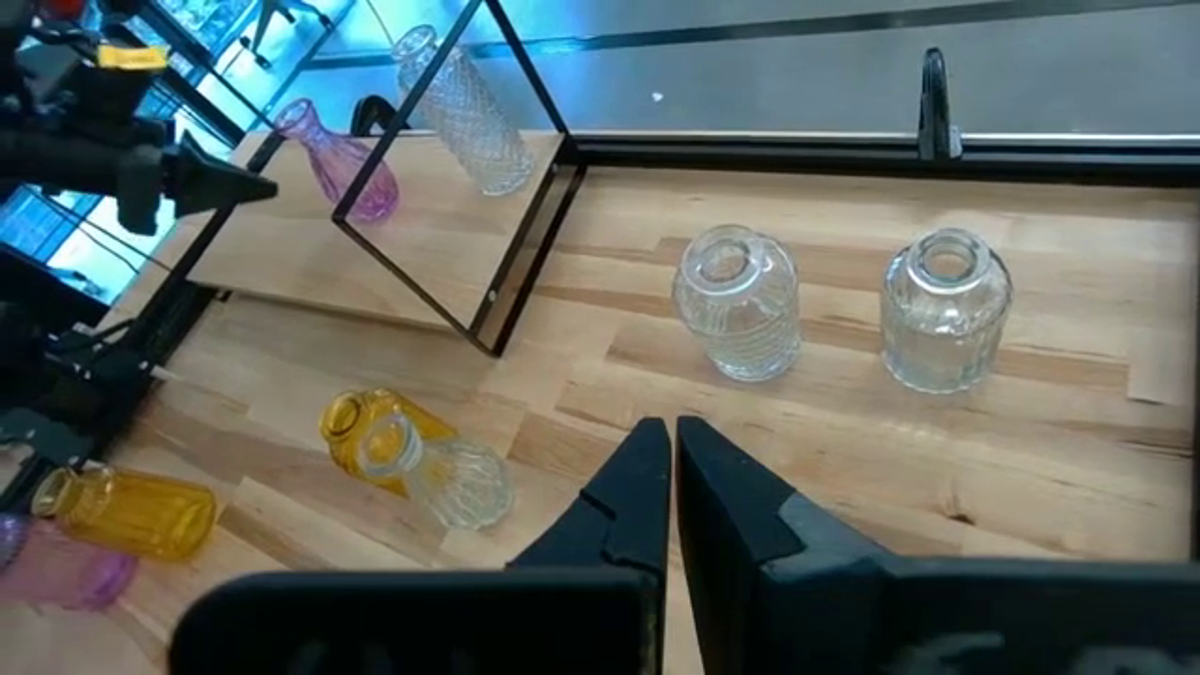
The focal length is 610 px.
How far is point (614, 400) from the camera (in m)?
0.431
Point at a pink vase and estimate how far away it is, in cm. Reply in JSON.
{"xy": [64, 572], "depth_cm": 48.0}
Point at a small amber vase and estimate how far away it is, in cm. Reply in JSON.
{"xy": [143, 514], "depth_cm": 46.9}
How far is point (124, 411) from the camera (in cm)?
62.6
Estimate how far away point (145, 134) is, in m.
0.450
